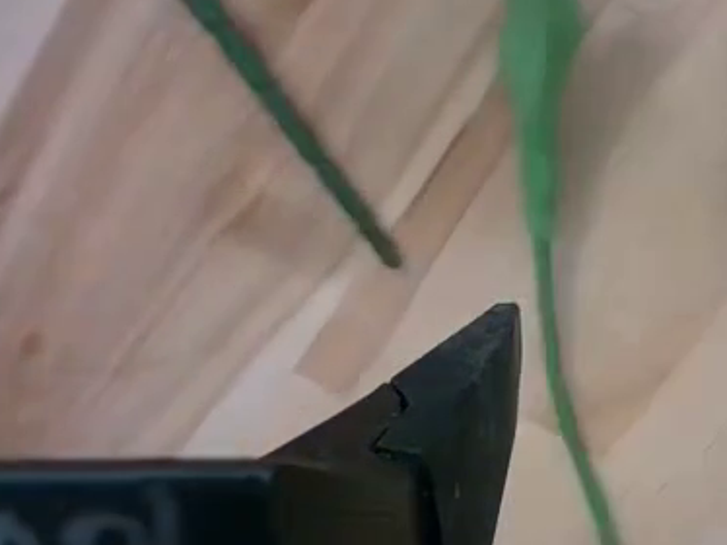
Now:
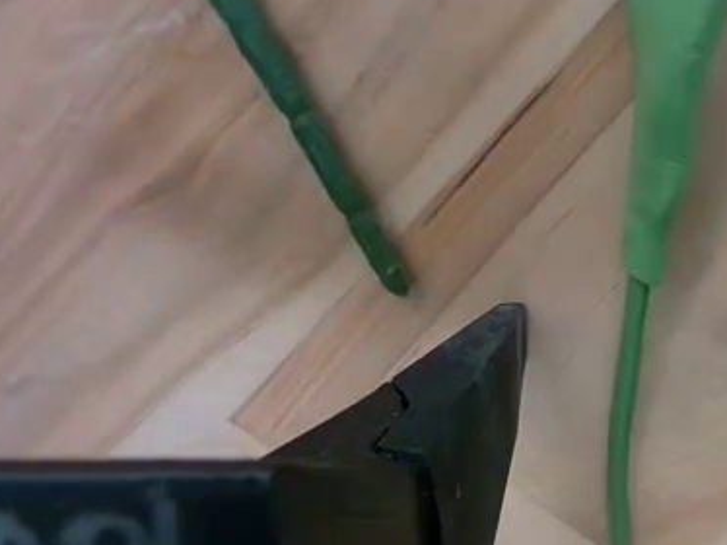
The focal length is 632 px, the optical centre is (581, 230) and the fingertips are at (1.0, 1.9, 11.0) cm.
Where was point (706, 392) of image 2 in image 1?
[608, 312]
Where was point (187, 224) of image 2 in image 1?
[257, 242]
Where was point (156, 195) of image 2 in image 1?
[236, 226]
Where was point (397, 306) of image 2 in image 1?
[394, 276]
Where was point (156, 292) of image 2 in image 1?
[242, 289]
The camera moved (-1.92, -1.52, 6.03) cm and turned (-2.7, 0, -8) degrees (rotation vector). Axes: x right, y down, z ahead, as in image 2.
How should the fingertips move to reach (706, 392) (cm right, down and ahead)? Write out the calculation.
In image 1: (608, 312)
Lens distortion: small
With the camera's turn undone = (608, 312) rotated by (2.7, 0, 8) degrees = (598, 285)
Parallax in x = 598 - 706 = -108 px
Pixels from centre = 598 - 581 = 17 px
Depth = (focal length * move right - pixels from centre * move ahead) / parallax = (632 * (-1.92) - 17 * 6.03) / (-108) = (-1213.44 - 102.51) / (-108) = -1315.95 / (-108) = 12.2 cm
Right of the camera = (x - centre x) * depth / focal length = (706 - 581) * 12.2 / 632 = 2.4 cm
Down from the camera = (y - centre y) * depth / focal length = (392 - 230) * 12.2 / 632 = 3.1 cm
Offset = (right, down, depth) - fingertips = (2.4, 3.1, 12.2) - (1.0, 1.9, 11.0) = (1.4, 1.2, 1.2) cm
Would the fingertips close on that exact spot? maybe
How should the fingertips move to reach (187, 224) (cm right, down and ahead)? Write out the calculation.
In image 1: (257, 242)
Lens distortion: small
With the camera's turn undone = (257, 242) rotated by (2.7, 0, 8) degrees = (260, 167)
Parallax in x = 260 - 187 = 73 px
Pixels from centre = 260 - 581 = -321 px
Depth = (focal length * move right - pixels from centre * move ahead) / parallax = (632 * (-1.92) - (-321) * 6.03) / 73 = (-1213.44 - (-1935.63)) / 73 = 722.19 / 73 = 9.9 cm
Right of the camera = (x - centre x) * depth / focal length = (187 - 581) * 9.9 / 632 = -6.2 cm
Down from the camera = (y - centre y) * depth / focal length = (224 - 230) * 9.9 / 632 = -0.1 cm
Offset = (right, down, depth) - fingertips = (-6.2, -0.1, 9.9) - (1.0, 1.9, 11.0) = (-7.2, -2.0, -1.1) cm
Would the fingertips close on that exact spot? no
